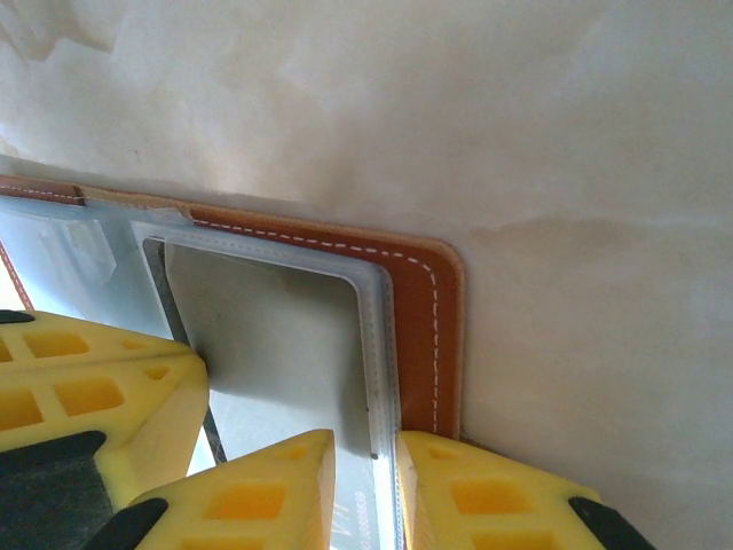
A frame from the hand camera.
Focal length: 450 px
the credit card at pixel [275, 332] distance from pixel [570, 371] (inches) = 2.1
depth of pixel [570, 371] (inches) = 2.7
real distance pixel [68, 171] to pixel [203, 100] (inches) = 2.4
depth reading for the credit card at pixel [275, 332] (inches) = 3.6
